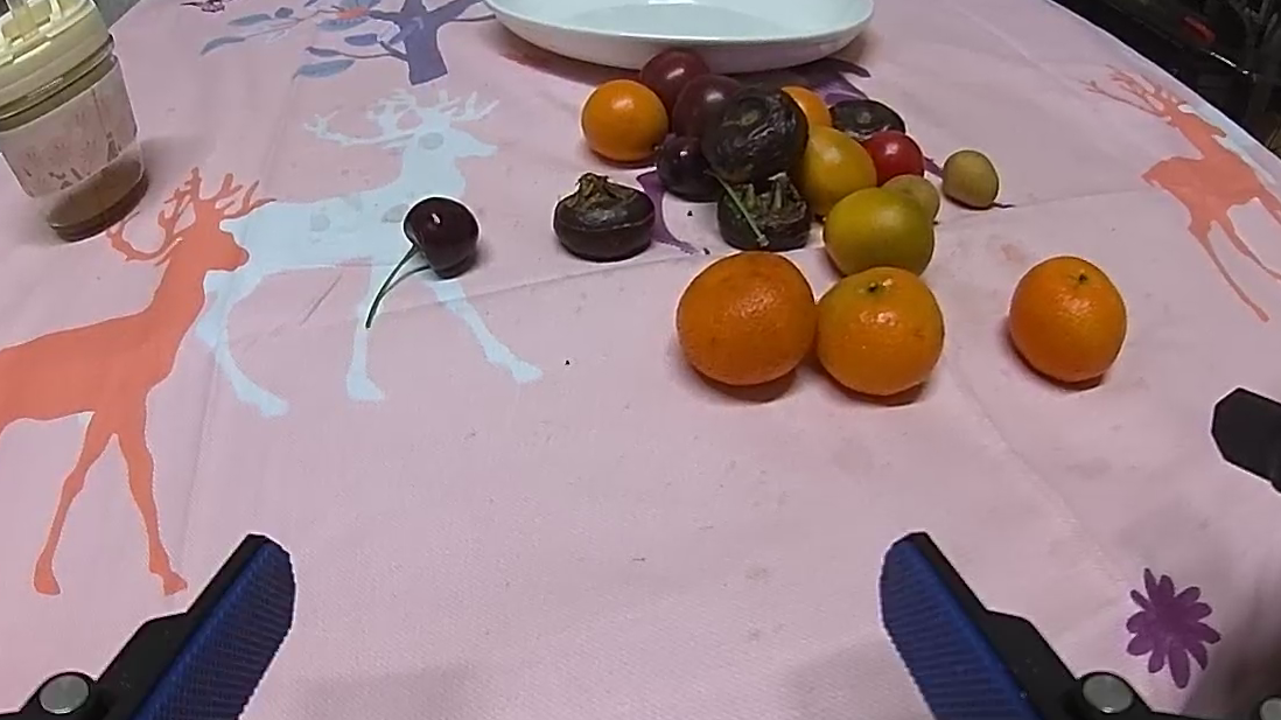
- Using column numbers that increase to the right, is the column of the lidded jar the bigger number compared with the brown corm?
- No
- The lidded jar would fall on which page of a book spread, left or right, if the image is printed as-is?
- Left
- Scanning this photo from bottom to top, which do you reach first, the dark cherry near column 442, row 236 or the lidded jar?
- The dark cherry
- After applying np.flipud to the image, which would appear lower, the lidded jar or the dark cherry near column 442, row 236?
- The lidded jar
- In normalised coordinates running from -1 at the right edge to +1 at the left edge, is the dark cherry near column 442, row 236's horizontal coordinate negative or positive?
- Positive
